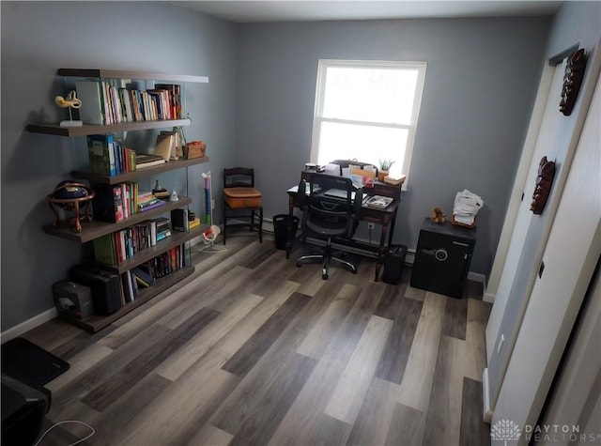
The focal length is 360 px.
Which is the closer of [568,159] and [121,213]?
[568,159]

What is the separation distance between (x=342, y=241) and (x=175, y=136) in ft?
6.87

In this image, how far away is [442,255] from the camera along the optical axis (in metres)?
3.25

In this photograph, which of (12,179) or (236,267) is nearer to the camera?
(12,179)

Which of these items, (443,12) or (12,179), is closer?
(12,179)

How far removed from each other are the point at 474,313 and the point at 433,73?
2.18m

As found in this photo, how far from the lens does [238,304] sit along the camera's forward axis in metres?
2.97

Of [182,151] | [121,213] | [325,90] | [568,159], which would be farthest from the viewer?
[325,90]

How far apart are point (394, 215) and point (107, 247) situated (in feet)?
8.65

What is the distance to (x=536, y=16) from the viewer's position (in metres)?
2.93

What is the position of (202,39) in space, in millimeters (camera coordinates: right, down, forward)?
(-965, -1801, 3588)

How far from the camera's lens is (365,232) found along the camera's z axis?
160 inches

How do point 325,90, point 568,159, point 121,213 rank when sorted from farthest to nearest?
point 325,90, point 121,213, point 568,159

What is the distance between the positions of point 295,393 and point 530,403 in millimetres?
1223

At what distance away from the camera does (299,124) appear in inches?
160

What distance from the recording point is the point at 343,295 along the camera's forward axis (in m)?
3.24

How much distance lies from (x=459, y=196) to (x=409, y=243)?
732 millimetres

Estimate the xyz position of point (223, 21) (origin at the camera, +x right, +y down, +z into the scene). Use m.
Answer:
(-0.81, -2.10, 3.80)

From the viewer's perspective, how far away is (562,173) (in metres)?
1.54

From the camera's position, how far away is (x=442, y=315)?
3.01 metres

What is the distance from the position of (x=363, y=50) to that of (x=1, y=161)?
307cm

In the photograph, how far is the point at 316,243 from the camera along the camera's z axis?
14.0 feet

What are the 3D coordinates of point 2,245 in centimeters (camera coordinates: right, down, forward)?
(-182, 14, 223)
